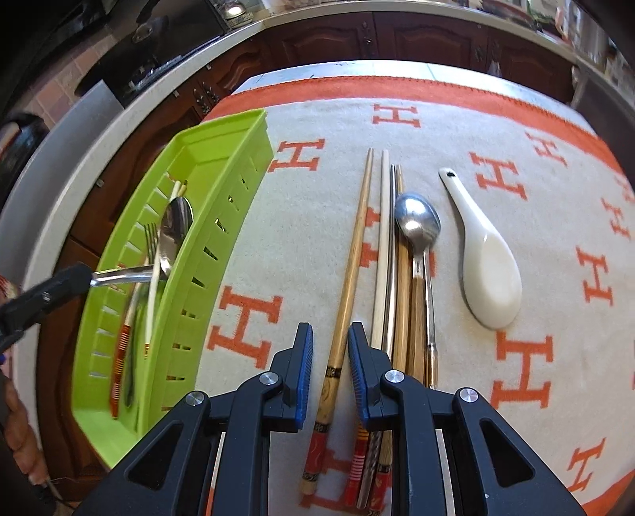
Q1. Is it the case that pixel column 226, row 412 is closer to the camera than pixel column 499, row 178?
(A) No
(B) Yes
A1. B

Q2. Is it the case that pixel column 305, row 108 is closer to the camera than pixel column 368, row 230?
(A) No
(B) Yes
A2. A

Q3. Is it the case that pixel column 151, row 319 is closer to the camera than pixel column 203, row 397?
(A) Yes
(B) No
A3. B

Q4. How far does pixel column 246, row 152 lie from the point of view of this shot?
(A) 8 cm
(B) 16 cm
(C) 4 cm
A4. B

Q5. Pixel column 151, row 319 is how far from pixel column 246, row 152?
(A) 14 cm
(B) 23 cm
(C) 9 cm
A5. A

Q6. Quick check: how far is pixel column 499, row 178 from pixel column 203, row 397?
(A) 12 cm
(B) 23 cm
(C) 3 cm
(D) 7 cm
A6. B

